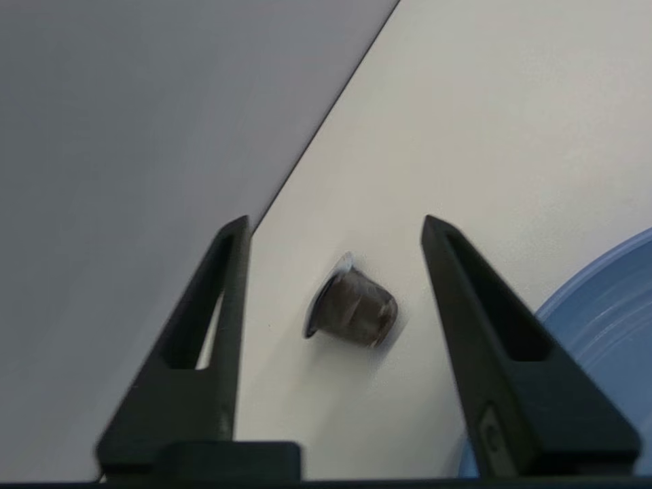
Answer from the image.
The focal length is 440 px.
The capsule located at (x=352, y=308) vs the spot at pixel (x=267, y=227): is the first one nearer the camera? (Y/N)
Y.
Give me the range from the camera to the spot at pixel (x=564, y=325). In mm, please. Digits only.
132
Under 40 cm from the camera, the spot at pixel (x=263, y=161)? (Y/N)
Y.
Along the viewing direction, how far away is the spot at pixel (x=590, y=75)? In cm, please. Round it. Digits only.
17
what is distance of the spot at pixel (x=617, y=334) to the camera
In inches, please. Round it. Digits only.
5
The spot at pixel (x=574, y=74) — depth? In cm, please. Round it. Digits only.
18
